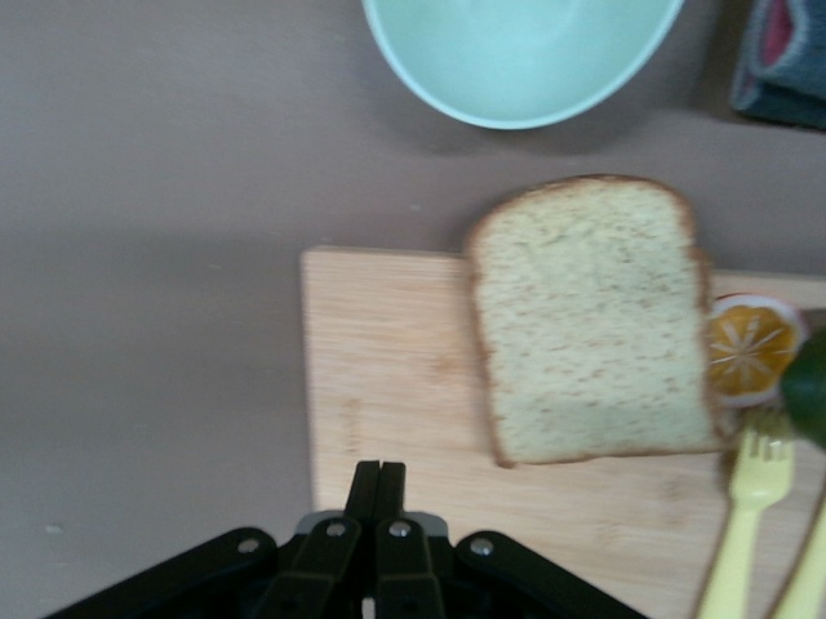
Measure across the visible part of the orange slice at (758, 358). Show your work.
Actual span ~ 5.5 cm
Edge pixels: (758, 295), (758, 404)
Span in the image = 404 - 295 = 109 px
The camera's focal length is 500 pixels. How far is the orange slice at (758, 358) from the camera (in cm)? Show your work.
Depth = focal length * actual span / span in the image = 500 * 5.5 / 109 = 25.2 cm
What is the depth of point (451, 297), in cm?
26.7
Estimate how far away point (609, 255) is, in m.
0.230
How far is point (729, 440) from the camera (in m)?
0.256
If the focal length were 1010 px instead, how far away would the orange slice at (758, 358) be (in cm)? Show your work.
Depth = focal length * actual span / span in the image = 1010 * 5.5 / 109 = 51.0 cm
